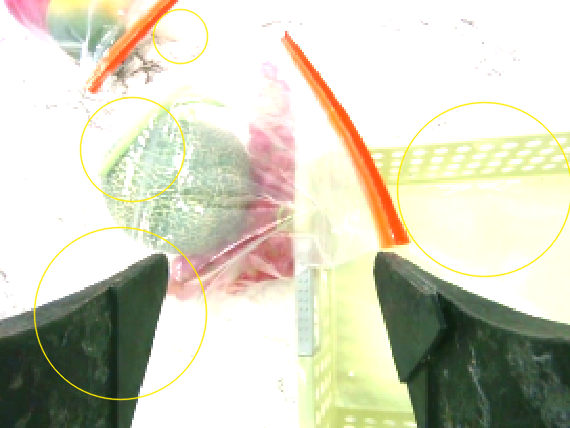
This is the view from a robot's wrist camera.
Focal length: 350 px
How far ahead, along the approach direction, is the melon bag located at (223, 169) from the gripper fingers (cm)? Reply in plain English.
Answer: 8.3 cm.
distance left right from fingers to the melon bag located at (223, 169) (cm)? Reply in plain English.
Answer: My estimate is 3.2 cm to the left.
